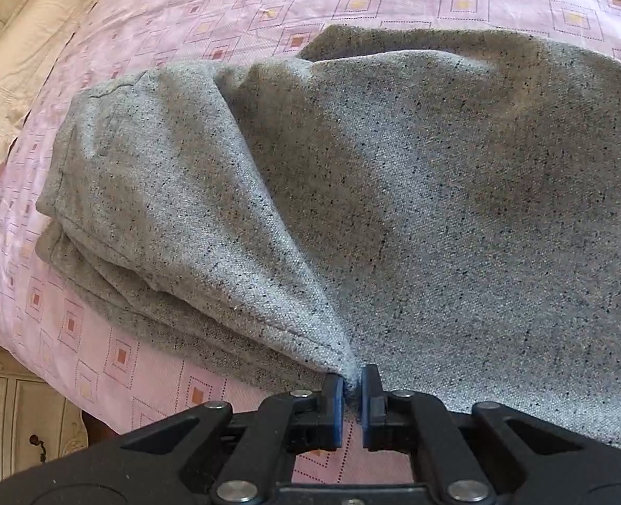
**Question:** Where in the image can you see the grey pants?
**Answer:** (x=455, y=215)

